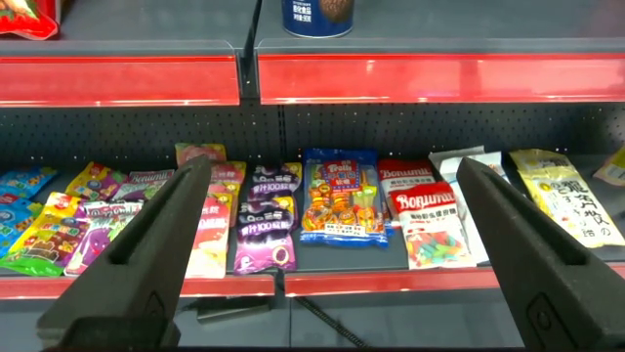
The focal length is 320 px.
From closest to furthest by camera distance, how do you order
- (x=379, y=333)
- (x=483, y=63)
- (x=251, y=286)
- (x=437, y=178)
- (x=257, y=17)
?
(x=483, y=63), (x=257, y=17), (x=251, y=286), (x=437, y=178), (x=379, y=333)

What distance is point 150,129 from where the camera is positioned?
0.686 m

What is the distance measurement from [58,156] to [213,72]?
2.239ft

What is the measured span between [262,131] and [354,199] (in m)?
0.248

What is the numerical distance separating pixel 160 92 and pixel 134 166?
1.863ft

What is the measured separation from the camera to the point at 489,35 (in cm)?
28.1

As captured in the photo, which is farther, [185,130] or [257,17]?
[185,130]

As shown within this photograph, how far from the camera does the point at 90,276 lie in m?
0.075

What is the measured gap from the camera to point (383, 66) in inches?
10.31

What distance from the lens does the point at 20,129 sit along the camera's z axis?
2.242ft

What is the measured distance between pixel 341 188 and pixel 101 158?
0.556m

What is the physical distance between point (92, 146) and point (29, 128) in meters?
0.119

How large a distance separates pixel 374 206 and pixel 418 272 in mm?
142

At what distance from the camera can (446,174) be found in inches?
25.83

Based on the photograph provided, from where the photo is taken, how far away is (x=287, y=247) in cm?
58.2

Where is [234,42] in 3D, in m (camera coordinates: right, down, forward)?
(-0.063, -0.118, 0.271)

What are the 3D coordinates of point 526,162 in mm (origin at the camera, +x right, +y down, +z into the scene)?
(499, -45, 730)

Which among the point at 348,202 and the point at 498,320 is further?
the point at 498,320

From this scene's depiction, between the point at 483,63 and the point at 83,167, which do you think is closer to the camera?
the point at 483,63

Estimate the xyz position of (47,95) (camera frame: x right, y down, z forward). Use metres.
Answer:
(-0.224, -0.075, 0.275)

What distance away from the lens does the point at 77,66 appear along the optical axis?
0.872ft

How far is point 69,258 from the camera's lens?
0.599m

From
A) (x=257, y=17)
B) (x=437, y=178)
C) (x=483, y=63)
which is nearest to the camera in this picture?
(x=483, y=63)
